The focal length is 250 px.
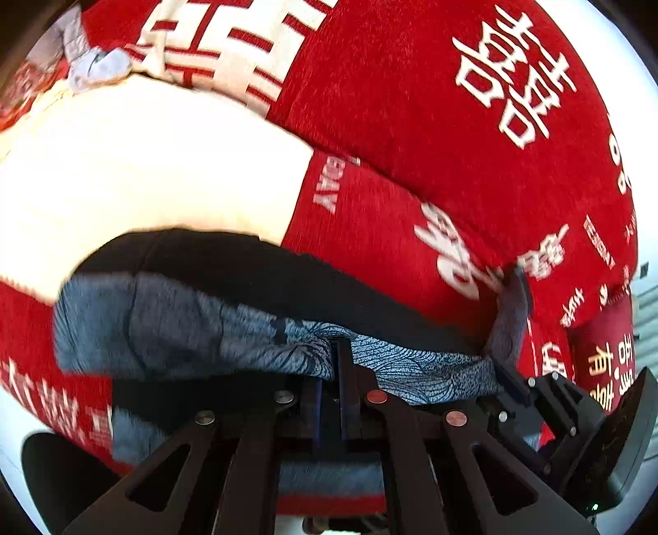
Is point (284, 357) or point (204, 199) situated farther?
point (204, 199)

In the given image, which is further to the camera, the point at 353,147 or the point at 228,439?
the point at 353,147

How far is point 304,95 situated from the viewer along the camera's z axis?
11.62 inches

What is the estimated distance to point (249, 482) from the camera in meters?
0.04

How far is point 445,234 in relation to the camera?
1.401ft

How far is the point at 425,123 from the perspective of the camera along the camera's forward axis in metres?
0.30

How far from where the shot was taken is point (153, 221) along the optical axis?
0.19 meters

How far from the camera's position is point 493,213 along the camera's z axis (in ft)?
1.30

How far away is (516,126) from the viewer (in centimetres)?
27.4

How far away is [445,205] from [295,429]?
45.0 centimetres

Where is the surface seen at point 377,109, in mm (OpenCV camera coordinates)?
(66, -238, 297)

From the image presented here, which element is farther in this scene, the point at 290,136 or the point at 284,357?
the point at 290,136

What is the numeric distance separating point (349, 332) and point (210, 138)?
294mm

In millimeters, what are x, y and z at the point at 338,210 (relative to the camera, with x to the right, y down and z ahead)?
(11, -87, 318)

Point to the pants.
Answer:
[230,324]

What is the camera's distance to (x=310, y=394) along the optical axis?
8.4 centimetres

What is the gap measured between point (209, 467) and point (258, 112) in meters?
0.41

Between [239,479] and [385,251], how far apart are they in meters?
0.30
